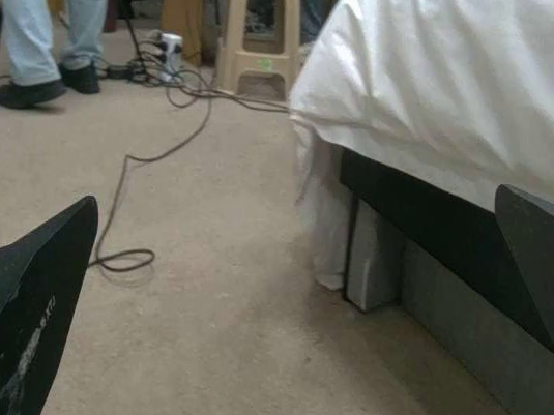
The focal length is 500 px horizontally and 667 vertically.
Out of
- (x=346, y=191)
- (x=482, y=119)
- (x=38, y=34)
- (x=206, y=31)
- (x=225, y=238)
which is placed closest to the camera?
(x=482, y=119)

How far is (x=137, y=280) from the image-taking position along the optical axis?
938 millimetres

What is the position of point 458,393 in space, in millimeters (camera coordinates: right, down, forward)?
(294, 228, 836)

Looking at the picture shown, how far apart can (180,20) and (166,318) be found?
6.733ft

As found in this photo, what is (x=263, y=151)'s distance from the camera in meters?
1.646

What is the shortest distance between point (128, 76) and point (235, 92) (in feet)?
1.548

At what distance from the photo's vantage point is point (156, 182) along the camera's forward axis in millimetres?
1333

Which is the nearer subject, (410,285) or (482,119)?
(482,119)

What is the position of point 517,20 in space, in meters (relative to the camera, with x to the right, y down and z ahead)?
(0.250, -0.147, 0.534)

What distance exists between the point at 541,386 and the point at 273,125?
1.316 meters

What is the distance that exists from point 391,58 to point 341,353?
401 millimetres

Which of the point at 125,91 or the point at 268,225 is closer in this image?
the point at 268,225

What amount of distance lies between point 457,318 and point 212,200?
0.652m

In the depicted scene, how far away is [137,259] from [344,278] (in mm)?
411

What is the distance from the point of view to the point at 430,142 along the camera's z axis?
0.603m

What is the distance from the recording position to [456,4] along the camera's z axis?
0.594 metres

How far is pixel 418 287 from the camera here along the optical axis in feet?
3.077

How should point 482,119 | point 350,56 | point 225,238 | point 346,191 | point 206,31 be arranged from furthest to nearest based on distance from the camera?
point 206,31 > point 225,238 > point 346,191 > point 350,56 > point 482,119

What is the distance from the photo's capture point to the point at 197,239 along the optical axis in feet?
3.626

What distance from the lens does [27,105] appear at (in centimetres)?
174.3

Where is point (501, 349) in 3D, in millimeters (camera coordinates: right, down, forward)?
(339, 161, 777)

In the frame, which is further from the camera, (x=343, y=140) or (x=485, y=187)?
(x=343, y=140)

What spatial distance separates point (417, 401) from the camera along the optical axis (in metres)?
0.815
